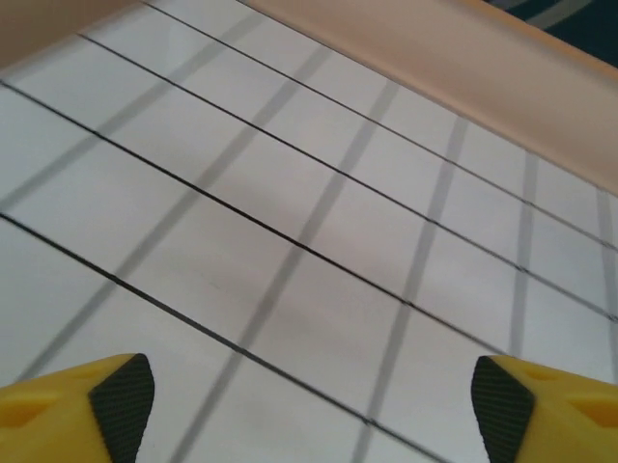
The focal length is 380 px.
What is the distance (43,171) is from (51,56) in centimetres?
14.8

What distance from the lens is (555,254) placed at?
1.301 ft

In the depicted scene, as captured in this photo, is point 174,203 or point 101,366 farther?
point 174,203

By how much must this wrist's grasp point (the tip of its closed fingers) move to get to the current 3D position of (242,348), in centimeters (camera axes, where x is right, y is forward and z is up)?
(-4.6, 16.8, -4.5)

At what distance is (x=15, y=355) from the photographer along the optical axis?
8.87 inches

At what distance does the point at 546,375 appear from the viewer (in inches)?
3.03

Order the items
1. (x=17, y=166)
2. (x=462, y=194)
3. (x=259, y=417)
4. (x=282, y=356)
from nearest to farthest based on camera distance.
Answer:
(x=259, y=417)
(x=282, y=356)
(x=17, y=166)
(x=462, y=194)

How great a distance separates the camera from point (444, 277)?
0.342m

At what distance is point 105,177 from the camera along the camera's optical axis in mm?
308

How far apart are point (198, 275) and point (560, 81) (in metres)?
0.464

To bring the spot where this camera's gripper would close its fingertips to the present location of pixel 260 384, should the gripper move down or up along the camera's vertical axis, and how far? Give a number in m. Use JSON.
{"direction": "down", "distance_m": 0.066}

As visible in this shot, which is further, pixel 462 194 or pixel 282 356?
pixel 462 194

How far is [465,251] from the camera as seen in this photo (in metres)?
0.366

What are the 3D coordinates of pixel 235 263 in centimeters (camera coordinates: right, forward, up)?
(-5.6, 29.6, -2.3)

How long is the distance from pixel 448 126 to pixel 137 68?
0.362 meters

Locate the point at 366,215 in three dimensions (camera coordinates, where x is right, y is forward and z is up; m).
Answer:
(0.055, 0.358, 0.017)

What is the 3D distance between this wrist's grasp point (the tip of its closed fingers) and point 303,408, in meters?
0.177

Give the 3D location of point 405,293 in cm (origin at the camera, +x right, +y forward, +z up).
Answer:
(8.2, 32.1, -5.0)

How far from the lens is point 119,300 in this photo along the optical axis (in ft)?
0.847

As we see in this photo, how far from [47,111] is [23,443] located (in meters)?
0.356

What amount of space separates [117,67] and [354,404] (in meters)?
0.383

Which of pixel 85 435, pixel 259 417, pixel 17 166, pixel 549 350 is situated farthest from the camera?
pixel 549 350

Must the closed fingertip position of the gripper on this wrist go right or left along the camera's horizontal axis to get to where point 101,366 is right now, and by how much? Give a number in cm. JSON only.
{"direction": "left", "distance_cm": 4.6}

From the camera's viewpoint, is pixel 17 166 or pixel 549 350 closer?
pixel 17 166

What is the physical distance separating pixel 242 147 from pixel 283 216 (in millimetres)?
86

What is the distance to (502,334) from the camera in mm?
324

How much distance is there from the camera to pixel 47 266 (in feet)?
0.846
